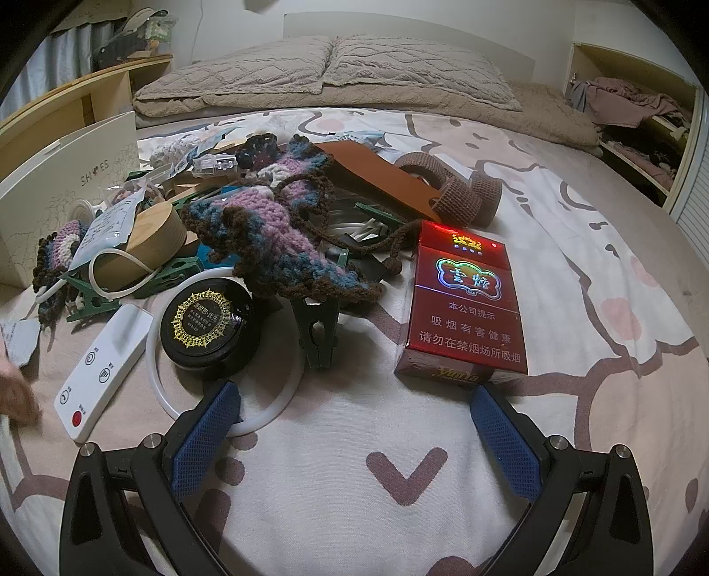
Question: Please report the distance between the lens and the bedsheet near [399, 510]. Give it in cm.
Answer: 7.2 cm

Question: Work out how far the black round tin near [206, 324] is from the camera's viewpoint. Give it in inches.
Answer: 4.1 in

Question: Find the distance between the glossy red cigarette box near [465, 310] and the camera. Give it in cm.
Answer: 10.8 cm

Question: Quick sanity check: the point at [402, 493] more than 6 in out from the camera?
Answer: No

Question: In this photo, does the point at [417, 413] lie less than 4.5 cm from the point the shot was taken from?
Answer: No

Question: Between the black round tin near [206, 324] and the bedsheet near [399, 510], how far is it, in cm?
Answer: 10.4 cm

